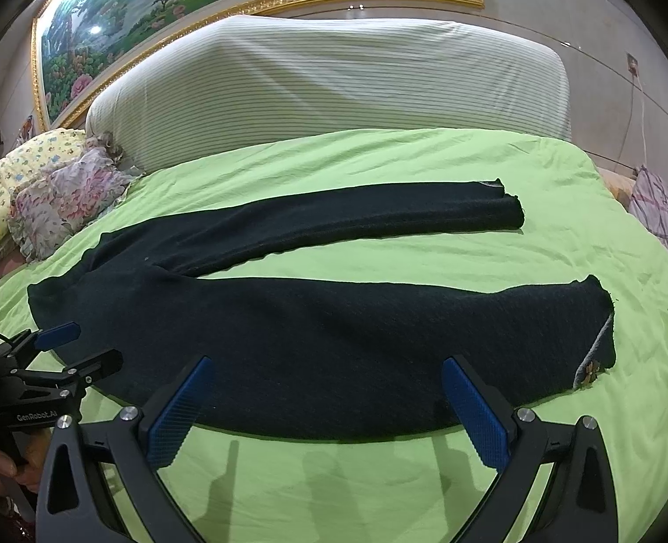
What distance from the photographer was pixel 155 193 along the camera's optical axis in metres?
0.517

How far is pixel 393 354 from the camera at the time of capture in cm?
16.1

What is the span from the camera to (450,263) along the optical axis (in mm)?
223

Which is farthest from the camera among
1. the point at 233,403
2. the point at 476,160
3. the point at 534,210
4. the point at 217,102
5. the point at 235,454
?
the point at 217,102

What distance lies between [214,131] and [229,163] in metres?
0.133

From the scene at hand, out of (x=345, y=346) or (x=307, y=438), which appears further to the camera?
(x=345, y=346)

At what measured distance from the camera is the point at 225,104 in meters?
0.507

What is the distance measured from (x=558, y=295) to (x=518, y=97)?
1.887 ft

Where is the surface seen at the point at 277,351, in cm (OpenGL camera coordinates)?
(-4.0, -5.6, -18.1)

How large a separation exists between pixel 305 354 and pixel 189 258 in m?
0.201

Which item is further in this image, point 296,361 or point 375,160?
point 375,160

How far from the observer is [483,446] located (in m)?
0.067

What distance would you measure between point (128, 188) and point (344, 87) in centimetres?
64.4

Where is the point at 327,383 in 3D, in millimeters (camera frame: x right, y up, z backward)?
(-4, -71, -160)

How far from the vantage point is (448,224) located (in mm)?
254

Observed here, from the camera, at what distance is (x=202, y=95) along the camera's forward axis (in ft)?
1.598

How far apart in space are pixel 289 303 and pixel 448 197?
223 mm

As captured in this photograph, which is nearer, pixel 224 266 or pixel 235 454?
pixel 235 454

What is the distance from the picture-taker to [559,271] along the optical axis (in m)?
0.185

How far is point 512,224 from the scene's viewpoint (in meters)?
0.243

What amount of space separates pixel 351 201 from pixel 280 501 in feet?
0.983

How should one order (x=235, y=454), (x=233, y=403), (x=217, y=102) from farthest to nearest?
(x=217, y=102), (x=233, y=403), (x=235, y=454)

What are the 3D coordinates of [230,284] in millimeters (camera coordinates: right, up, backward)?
(-92, -12, -228)
